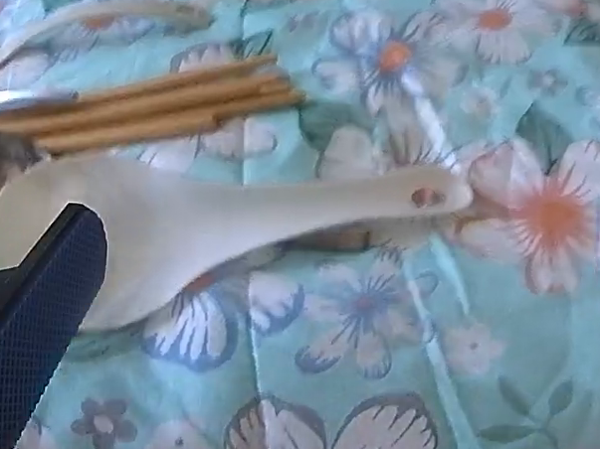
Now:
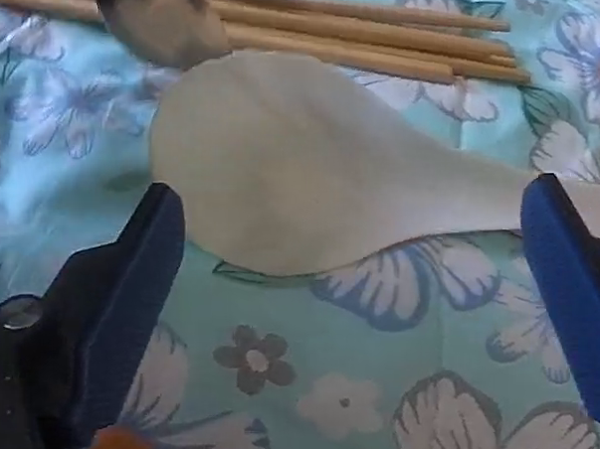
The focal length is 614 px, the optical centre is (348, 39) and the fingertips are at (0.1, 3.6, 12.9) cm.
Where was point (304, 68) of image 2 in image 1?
[89, 162]
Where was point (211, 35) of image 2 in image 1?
[13, 157]
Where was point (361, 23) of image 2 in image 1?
[139, 100]
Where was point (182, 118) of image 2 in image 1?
[2, 239]
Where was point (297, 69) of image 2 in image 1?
[82, 165]
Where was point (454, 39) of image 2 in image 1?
[225, 86]
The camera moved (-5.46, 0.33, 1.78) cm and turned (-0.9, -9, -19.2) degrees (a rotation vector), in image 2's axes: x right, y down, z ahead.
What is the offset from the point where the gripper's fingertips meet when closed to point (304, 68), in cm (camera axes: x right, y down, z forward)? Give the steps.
Match in image 1: (89, 162)
Lens distortion: too large to triangulate
Estimated depth ≈ 20.1 cm
Right of the camera = (x - centre x) × depth / focal length = (304 - 348) × 20.1 / 614 = -1.4 cm
Down from the camera = (y - centre y) × depth / focal length = (68 - 39) × 20.1 / 614 = 0.9 cm
Offset = (right, down, depth) - fingertips = (-1.4, 0.9, 20.1) - (0.1, 3.6, 12.9) = (-1.5, -2.7, 7.2) cm
Between the fingers? no
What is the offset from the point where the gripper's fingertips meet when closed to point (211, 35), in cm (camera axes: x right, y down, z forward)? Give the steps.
Match in image 1: (13, 157)
Lens distortion: too large to triangulate
Estimated depth ≈ 20.4 cm
Right of the camera = (x - centre x) × depth / focal length = (211 - 348) × 20.4 / 614 = -4.6 cm
Down from the camera = (y - centre y) × depth / focal length = (35 - 39) × 20.4 / 614 = -0.1 cm
Offset = (right, down, depth) - fingertips = (-4.6, -0.1, 20.4) - (0.1, 3.6, 12.9) = (-4.7, -3.7, 7.5) cm
Between the fingers? no
